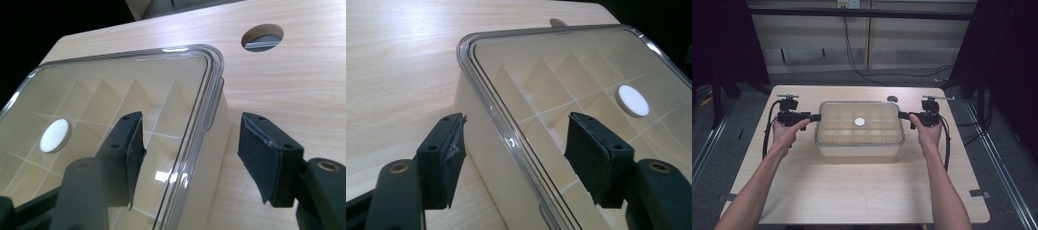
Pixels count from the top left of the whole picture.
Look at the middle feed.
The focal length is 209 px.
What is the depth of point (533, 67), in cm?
24.9
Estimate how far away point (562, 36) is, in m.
0.232
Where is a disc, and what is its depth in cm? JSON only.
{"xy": [632, 101], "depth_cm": 19.9}
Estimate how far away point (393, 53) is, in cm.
23.1
